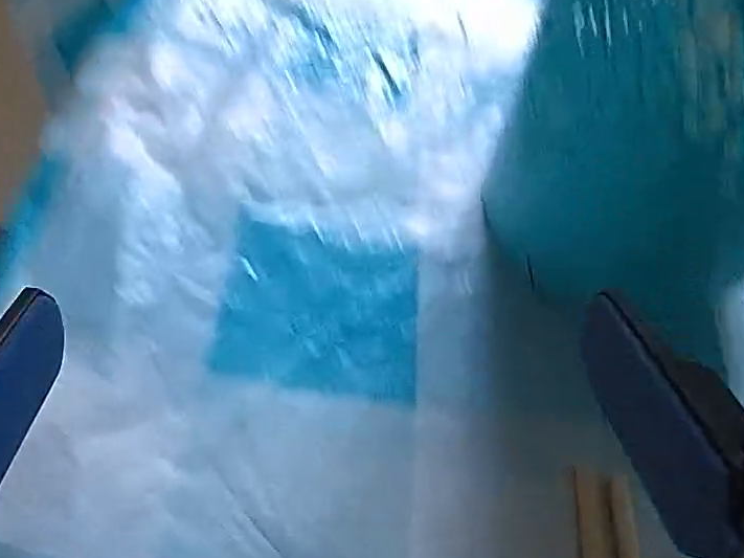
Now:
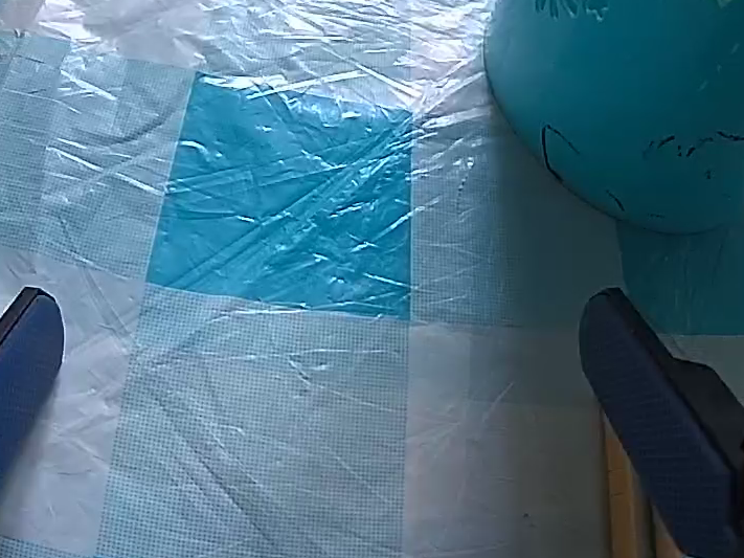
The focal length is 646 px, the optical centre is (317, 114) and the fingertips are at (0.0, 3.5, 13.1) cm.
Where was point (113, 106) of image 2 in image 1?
[173, 224]
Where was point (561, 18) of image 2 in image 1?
[544, 164]
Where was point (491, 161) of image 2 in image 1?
[484, 281]
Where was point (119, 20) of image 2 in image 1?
[176, 151]
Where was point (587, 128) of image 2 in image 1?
[566, 251]
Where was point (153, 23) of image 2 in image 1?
[204, 155]
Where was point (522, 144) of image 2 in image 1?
[511, 269]
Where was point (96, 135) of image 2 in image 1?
[160, 247]
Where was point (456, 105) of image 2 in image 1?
[458, 235]
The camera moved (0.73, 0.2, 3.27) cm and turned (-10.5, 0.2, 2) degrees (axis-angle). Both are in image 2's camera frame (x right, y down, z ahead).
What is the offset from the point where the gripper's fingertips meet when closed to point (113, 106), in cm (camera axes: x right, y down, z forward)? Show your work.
Same point in image 1: (173, 224)
Lens distortion: small
Corrected for the turn = (173, 224) rotated by (10.5, -0.2, -2) degrees = (175, 110)
Parallax in x = 175 − 113 = 62 px
Pixels from centre = 175 − 317 = -142 px
Depth = (focal length × move right − pixels from centre × move ahead) ÷ parallax = (646 × 0.73 − (-142) × 3.27) ÷ 62 = (471.58 − (-464.34)) ÷ 62 = 935.92 ÷ 62 = 15.1 cm
Right of the camera ≈ -5.0 cm
Down from the camera ≈ -0.2 cm
Offset = (right, down, depth) − fingertips = (-5.0, -0.2, 15.1) − (0.0, 3.5, 13.1) = (-5.0, -3.7, 2.0) cm
Between the fingers? no
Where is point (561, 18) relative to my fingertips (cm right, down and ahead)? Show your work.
Same point in image 1: (544, 164)
Lens distortion: too large to triangulate
Depth by eye ≈ 13.6 cm
Right of the camera ≈ 5.4 cm
Down from the camera ≈ -2.1 cm
Offset = (right, down, depth) − fingertips = (5.4, -2.1, 13.6) − (0.0, 3.5, 13.1) = (5.4, -5.6, 0.5) cm
Between the fingers? no
